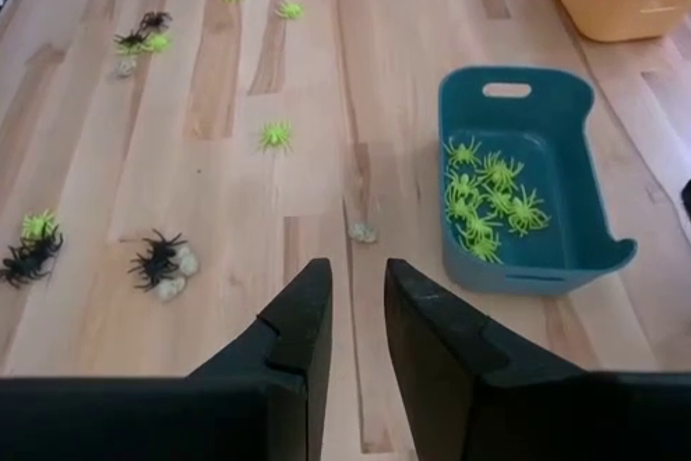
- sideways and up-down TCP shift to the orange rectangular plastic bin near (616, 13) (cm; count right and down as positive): [23.5, -7.5]
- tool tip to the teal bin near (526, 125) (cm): 28.6
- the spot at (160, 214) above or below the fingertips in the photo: above
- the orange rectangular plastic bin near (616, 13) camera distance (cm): 37.8
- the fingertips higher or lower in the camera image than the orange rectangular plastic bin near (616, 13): lower
